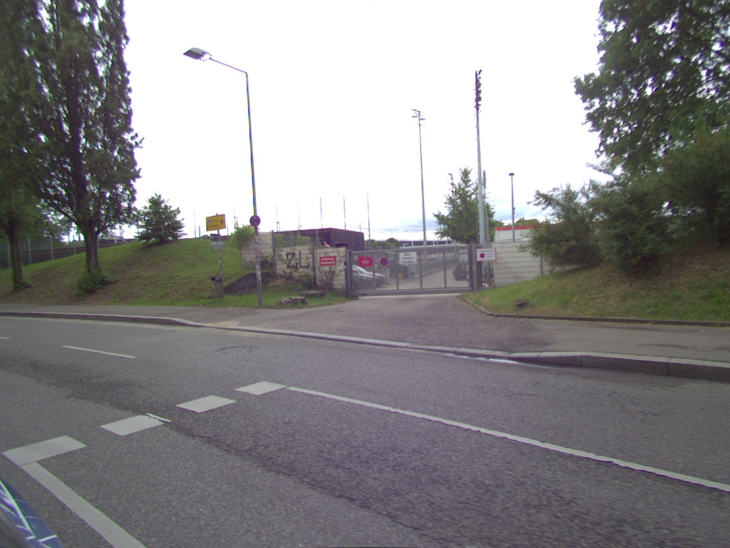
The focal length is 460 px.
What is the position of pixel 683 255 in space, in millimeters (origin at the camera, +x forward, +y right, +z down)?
(10385, 7341, -410)

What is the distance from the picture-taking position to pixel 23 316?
1784cm

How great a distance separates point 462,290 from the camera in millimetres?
18572

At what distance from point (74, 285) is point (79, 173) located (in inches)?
267

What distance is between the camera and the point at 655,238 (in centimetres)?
993

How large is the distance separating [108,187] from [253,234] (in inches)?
409

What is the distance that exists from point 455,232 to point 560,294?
58251mm

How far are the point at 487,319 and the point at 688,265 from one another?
4553 mm

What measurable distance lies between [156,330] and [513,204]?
729 inches

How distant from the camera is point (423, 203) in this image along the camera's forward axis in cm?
5229

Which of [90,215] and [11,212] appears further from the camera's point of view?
[11,212]

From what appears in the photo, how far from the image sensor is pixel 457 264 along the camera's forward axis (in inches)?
734

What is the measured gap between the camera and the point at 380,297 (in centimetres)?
1925

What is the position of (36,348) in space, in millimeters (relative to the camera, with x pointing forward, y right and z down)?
(9186, -6547, 1450)

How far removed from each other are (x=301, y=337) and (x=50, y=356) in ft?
14.8

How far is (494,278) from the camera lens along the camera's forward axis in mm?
21584

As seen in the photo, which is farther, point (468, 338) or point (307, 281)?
point (307, 281)

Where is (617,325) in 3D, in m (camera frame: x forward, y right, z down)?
(8.53, 4.77, 0.94)

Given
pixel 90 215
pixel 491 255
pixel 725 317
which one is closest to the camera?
pixel 725 317

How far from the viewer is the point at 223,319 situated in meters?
13.0

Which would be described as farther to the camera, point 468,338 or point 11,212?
point 11,212

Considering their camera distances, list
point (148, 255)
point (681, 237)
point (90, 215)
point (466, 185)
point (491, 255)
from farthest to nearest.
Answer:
point (466, 185) → point (148, 255) → point (90, 215) → point (491, 255) → point (681, 237)

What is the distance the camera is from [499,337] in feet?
27.1
